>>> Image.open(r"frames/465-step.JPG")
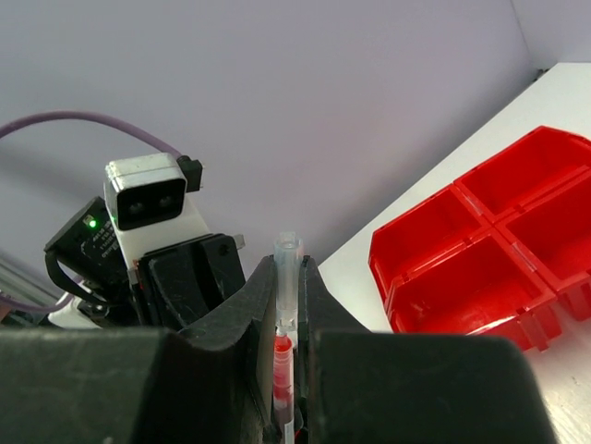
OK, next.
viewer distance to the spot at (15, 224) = 0.596 m
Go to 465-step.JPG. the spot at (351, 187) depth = 0.746 m
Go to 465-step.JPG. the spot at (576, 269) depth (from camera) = 0.416 m
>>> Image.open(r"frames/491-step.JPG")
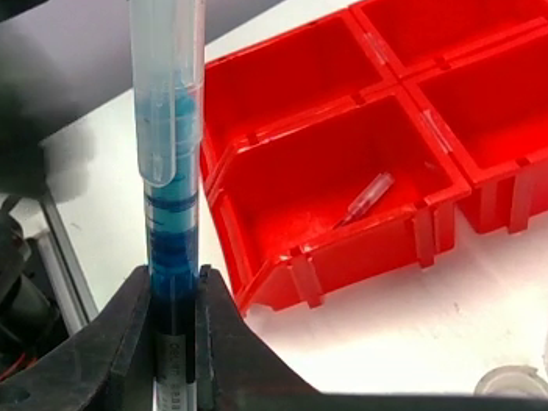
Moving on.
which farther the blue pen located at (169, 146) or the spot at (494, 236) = The spot at (494, 236)
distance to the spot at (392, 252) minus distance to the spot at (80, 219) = -0.138 m
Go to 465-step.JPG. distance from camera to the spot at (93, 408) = 0.030 m
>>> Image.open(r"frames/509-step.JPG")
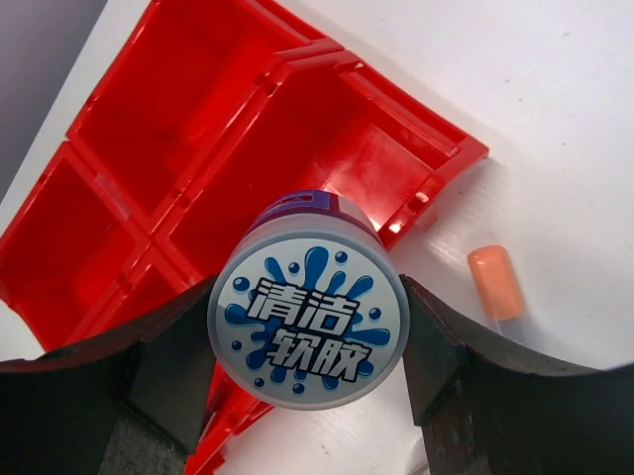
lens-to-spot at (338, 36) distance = 0.301 m
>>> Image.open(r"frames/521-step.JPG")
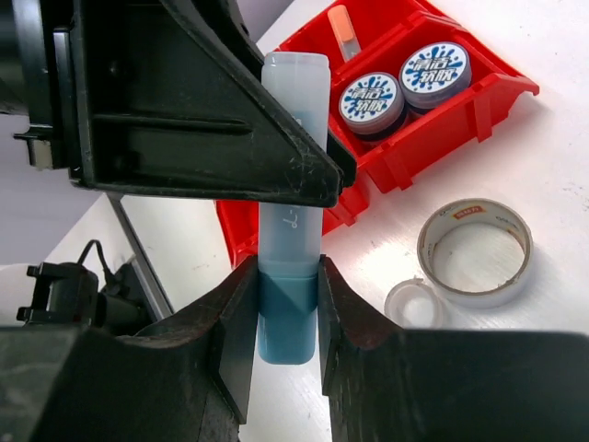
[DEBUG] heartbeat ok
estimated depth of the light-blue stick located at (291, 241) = 0.132 m
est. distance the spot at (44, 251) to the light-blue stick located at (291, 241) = 0.726 m
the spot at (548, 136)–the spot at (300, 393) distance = 0.340 m
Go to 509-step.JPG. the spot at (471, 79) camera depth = 0.265 m
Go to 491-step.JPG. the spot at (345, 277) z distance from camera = 0.466 m
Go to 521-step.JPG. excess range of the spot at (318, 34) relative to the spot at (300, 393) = 0.105 m
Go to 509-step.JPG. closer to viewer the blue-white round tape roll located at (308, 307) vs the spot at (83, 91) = The blue-white round tape roll located at (308, 307)
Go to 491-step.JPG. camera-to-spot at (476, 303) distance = 0.450 m
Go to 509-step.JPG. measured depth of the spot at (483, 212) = 0.256 m
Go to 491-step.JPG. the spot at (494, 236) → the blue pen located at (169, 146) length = 0.419 m
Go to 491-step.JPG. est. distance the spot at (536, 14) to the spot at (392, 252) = 0.275 m
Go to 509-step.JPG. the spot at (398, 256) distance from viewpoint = 0.273 m
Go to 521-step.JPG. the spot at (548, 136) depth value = 0.332 m
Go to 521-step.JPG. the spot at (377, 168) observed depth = 0.348 m
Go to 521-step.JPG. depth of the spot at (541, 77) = 0.358 m
